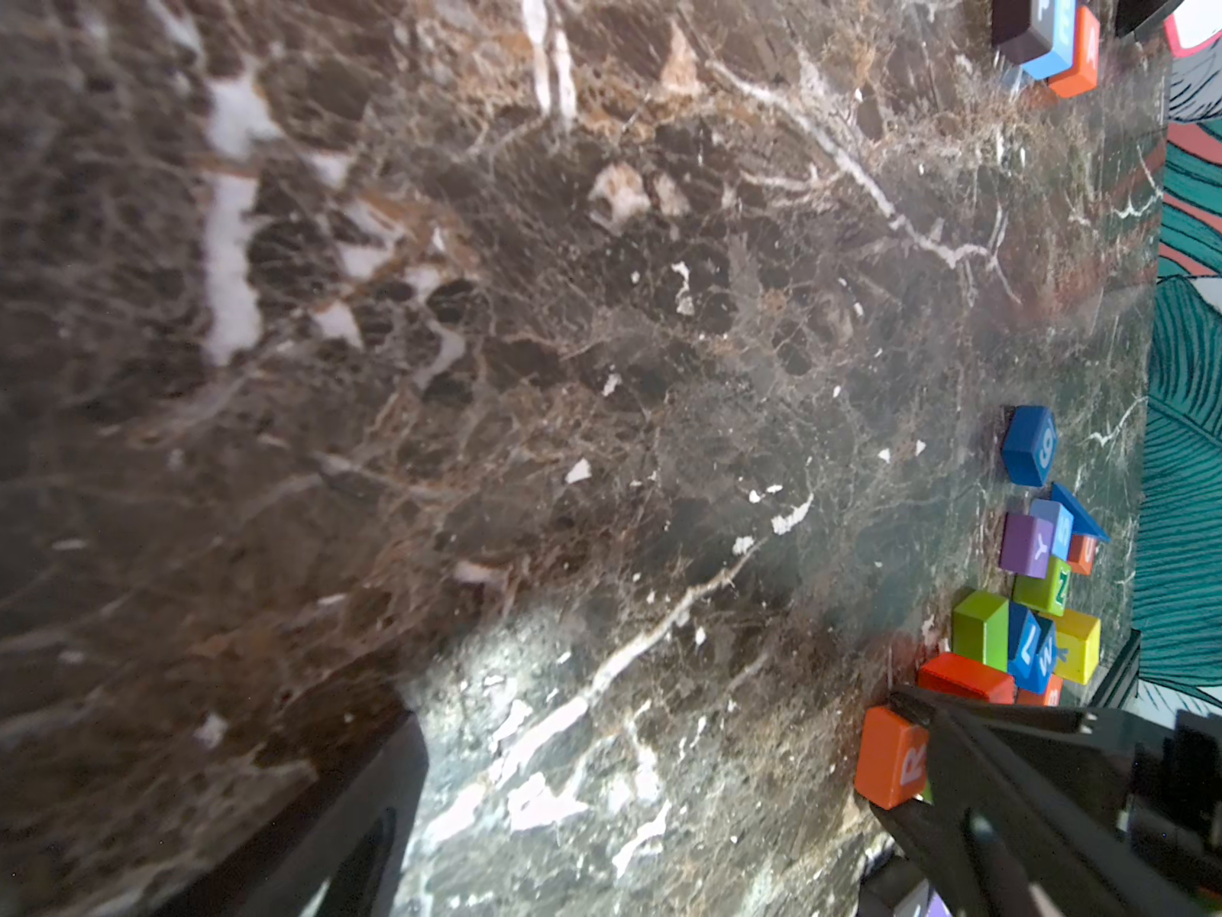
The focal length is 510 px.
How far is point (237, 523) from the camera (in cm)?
7.8
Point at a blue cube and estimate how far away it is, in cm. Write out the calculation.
Position in the image: (1049, 510)
Edges: (1041, 499), (1069, 548)
Apparent size = sqrt((1069 - 1041)^2 + (548 - 499)^2) = 56 px
Real size: about 3.4 cm
Distance = focal length * real size / apparent size = 510 * 3.4 / 56 = 31.0 cm
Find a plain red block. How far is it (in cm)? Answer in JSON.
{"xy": [958, 676], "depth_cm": 22.1}
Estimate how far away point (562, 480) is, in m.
0.11
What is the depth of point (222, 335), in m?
0.08
